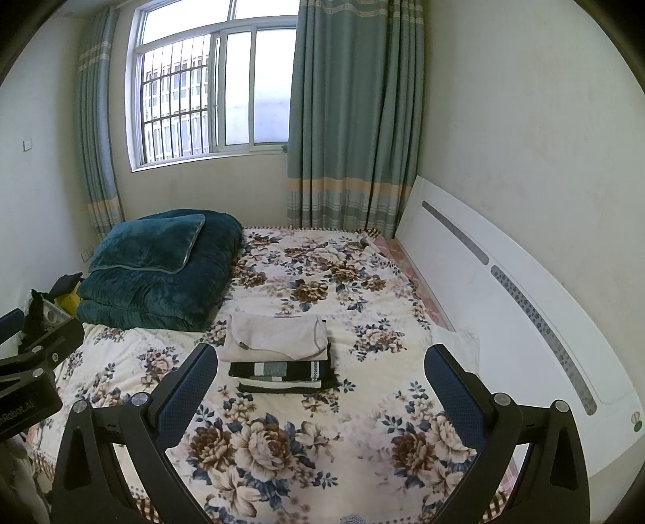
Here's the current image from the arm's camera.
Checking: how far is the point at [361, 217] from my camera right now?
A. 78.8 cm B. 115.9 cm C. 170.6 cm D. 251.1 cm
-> C
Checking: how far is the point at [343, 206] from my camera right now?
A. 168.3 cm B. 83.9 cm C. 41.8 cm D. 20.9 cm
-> A
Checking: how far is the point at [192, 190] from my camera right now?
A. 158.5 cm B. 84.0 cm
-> A
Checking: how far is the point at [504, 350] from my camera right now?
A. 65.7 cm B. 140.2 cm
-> A
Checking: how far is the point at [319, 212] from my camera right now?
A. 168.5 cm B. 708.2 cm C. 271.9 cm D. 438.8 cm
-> A
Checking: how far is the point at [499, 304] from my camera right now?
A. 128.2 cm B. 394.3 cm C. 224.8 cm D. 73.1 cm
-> D
